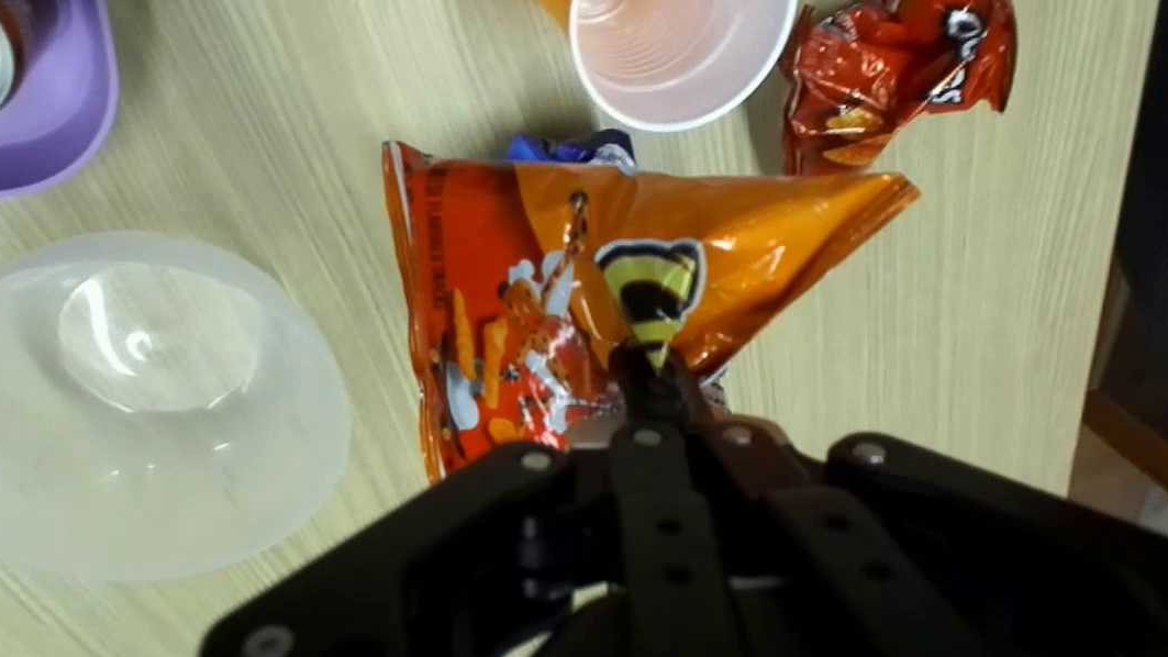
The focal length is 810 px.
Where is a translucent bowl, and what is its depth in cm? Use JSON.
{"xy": [132, 502], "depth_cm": 44.7}
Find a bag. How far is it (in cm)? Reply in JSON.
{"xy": [494, 292], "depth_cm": 17.6}
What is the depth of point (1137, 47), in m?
0.495
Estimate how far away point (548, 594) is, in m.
0.124
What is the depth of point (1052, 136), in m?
0.520
